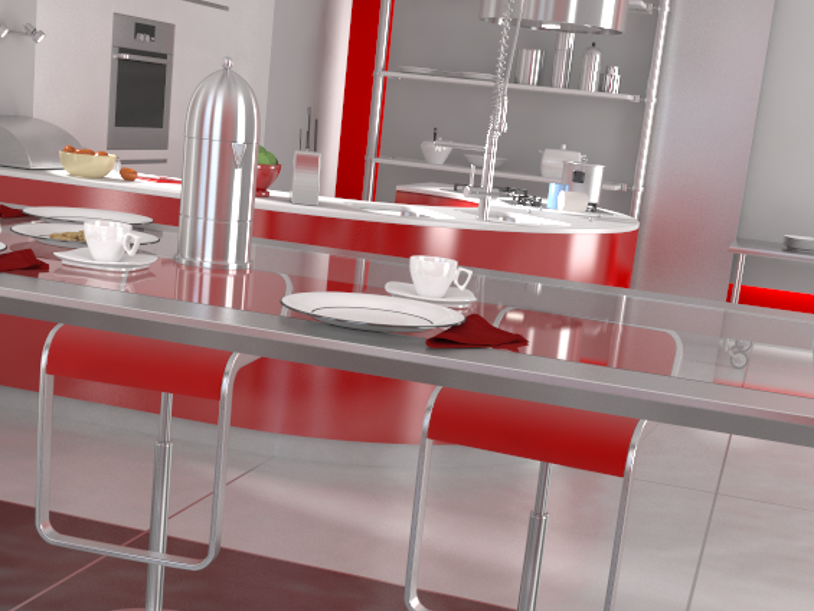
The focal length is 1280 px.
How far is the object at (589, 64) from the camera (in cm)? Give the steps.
Endpoints: (592, 43), (586, 91)
Physical size ≈ 27.8 cm
Apparent size = √((592 - 586)² + (91 - 43)²) = 48 px
Depth = focal length × physical size / apparent size = 1280 × 27.8 / 48 = 741.3 cm
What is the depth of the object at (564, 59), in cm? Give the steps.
Endpoints: (566, 31), (558, 88)
Physical size ≈ 33.3 cm
Apparent size = √((566 - 558)² + (88 - 31)²) = 58 px
Depth = focal length × physical size / apparent size = 1280 × 33.3 / 58 = 734.9 cm
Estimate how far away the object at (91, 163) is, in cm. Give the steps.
Endpoints: (60, 160), (116, 163)
Physical size ≈ 20.4 cm
Apparent size = √((116 - 60)² + (163 - 160)²) = 56 px
Depth = focal length × physical size / apparent size = 1280 × 20.4 / 56 = 466.3 cm
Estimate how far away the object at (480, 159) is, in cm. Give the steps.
Endpoints: (464, 158), (506, 158)
Physical size ≈ 25.6 cm
Apparent size = 506 - 464 = 42 px
Depth = focal length × physical size / apparent size = 1280 × 25.6 / 42 = 780.2 cm
